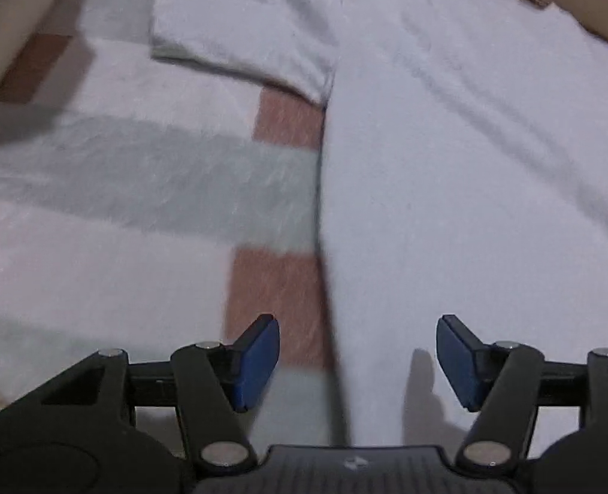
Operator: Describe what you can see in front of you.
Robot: A pale, plain shirt is laid out over a cloth patterned with white, grey and reddish-brown blocks, with one sleeve reaching toward the upper left. My black gripper, with two dark blue-tipped fingers held apart, is at the bottom of the view. Parts of beige objects show at the top corners, but I can't tell what they are.
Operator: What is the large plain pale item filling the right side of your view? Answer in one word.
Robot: Shirt
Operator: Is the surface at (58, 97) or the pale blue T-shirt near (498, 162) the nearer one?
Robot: In this photo, of the surface at (58, 97) and the pale blue T-shirt near (498, 162), the one closer to the camera is the surface at (58, 97).
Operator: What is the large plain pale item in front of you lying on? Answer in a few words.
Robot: A checked, patterned cloth
